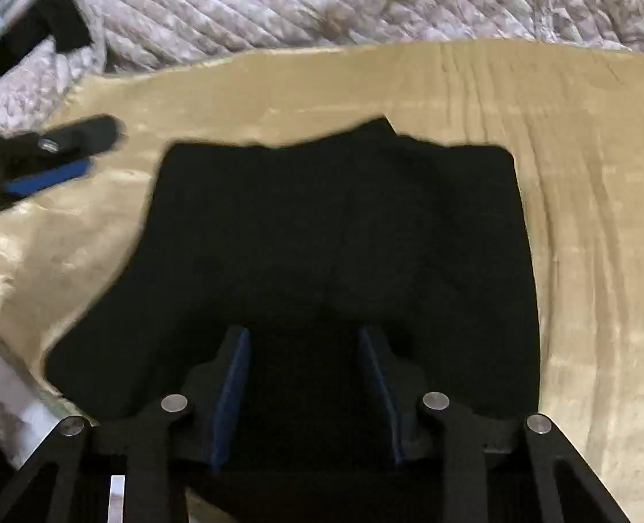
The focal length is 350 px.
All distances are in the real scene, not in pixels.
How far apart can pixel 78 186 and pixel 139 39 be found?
0.369 m

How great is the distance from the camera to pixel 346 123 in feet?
0.857

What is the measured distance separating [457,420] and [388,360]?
0.030m

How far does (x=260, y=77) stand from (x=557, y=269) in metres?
0.369

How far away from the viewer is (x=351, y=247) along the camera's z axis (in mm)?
150

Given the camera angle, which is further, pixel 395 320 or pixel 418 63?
pixel 418 63

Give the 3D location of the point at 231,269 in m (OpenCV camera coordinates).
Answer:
(-0.040, 0.004, 0.153)

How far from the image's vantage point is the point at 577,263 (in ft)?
0.453

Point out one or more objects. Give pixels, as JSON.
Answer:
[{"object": "gold satin blanket", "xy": [619, 263]}]

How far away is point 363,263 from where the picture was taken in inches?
5.71

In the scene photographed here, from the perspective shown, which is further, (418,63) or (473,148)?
(418,63)

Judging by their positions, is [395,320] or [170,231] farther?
[170,231]

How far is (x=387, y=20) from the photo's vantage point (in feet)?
1.286

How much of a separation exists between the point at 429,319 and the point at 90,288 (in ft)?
0.716

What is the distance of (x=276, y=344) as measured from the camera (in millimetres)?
129

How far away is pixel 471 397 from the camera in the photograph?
10.8cm

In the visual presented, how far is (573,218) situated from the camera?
0.154 metres

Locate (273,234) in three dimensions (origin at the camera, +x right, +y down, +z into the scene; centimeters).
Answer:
(-2.2, -1.2, 15.9)
